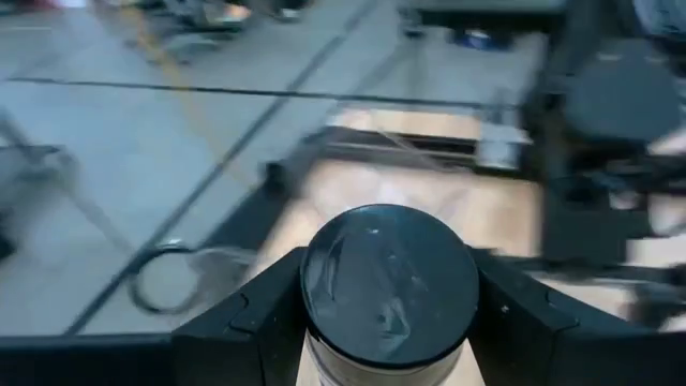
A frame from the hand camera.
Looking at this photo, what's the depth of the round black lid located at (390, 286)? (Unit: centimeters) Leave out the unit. 8.0
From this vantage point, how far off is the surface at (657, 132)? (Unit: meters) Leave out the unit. 0.195
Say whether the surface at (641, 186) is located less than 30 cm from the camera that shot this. nope
